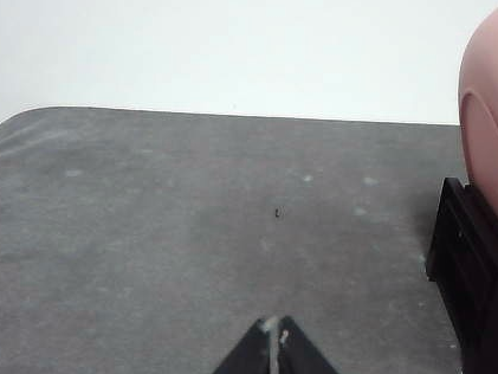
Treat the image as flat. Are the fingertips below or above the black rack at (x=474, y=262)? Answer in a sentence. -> In the image, the fingertips are below the black rack at (x=474, y=262).
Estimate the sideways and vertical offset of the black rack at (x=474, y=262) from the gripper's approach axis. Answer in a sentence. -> Aligning the claw with the black rack at (x=474, y=262) in the gripper's frame takes 11.3 cm right and 6.6 cm down.
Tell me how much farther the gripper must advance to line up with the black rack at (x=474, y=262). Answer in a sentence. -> Projected onto the approach axis, the distance from the fingertips to the black rack comes to 17.2 cm.
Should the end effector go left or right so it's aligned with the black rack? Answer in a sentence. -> Relative to the gripper, the black rack is on the right.
